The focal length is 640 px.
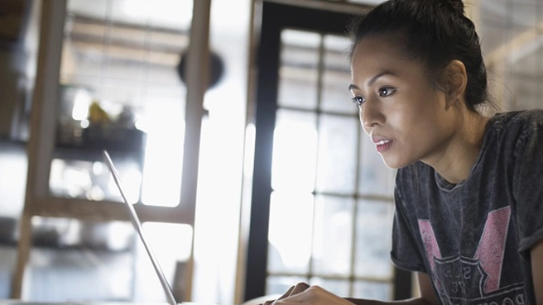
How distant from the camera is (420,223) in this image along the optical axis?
1320mm

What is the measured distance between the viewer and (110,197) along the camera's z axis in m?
2.86

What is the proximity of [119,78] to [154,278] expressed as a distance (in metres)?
0.93

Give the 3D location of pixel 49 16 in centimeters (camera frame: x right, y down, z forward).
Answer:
(-100, -61, 288)

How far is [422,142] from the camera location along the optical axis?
1.13 meters

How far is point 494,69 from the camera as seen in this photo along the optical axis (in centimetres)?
401

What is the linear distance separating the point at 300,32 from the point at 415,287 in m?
1.54

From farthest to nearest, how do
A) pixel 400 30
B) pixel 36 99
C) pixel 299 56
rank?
1. pixel 299 56
2. pixel 36 99
3. pixel 400 30

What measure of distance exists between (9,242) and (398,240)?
1.97 metres

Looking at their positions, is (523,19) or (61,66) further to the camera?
(523,19)

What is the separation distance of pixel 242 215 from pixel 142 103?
2.67 ft

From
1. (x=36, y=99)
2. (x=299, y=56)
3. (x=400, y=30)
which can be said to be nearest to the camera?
(x=400, y=30)

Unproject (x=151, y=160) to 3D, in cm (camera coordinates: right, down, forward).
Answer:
(-55, 4, 294)

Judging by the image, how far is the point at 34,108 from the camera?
2.79 metres

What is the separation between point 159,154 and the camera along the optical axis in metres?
2.94

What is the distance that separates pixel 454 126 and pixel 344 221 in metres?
2.44

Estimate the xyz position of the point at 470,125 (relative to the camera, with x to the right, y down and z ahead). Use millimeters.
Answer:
(356, -49, 1156)

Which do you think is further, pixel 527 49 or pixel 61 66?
pixel 527 49

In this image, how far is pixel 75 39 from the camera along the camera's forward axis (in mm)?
2931

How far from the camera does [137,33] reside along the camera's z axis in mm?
3035

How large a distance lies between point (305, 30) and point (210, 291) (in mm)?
1704

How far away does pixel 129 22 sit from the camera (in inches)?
120
